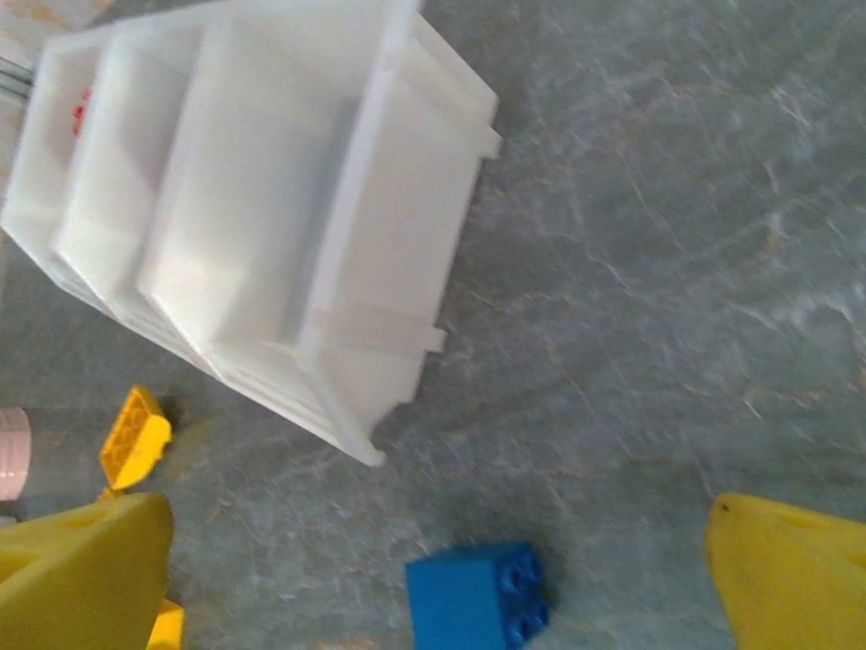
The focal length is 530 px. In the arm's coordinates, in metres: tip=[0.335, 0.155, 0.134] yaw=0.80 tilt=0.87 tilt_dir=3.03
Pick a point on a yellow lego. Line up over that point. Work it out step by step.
Yellow lego: at (130, 454)
Spot straight below the gripper: (635, 473)
Offset right in the picture ≈ -0.311 m
Offset up in the picture ≈ -0.003 m
Picture right, in the arm's axes = (cos(yaw), sin(yaw)) = (cos(0.80), sin(0.80)) = (0.697, 0.717)
Picture up, in the arm's axes = (-sin(yaw), cos(yaw)) = (-0.717, 0.697)
Move = offset right * picture right + offset up * picture up = -0.311 * (0.697, 0.717) + (-0.003) * (-0.717, 0.697) = (-0.215, -0.225) m
New position = tip + move = (0.335, 0.155) + (-0.215, -0.225) = (0.120, -0.070) m
Distance to move = sqrt((-0.215)^2 + (-0.225)^2) = 0.311 m
Lined up to begin with (within 0.02 m)? 0.311 >= 0.02, so no
